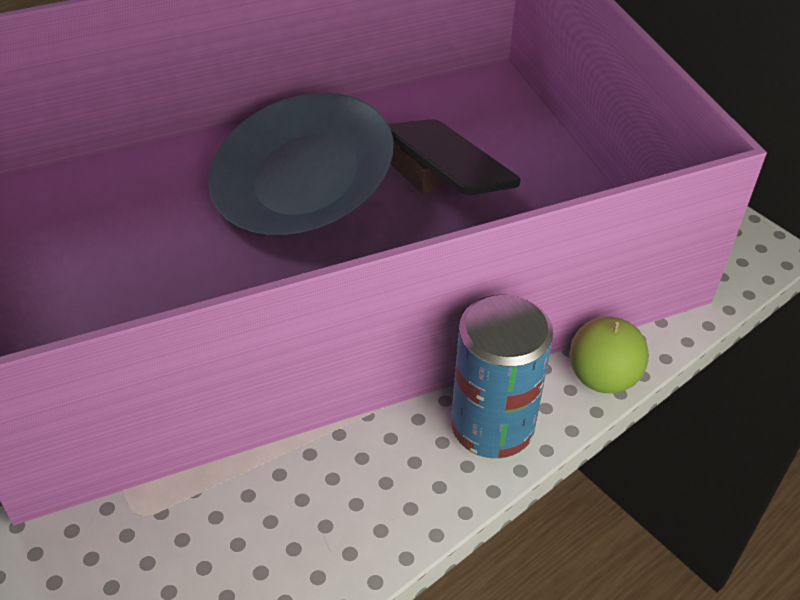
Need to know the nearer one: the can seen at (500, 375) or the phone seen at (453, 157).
can
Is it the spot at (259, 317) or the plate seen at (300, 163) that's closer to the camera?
spot at (259, 317)
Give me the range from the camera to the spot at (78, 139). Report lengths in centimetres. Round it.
99
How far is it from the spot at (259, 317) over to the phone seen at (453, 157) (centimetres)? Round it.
34
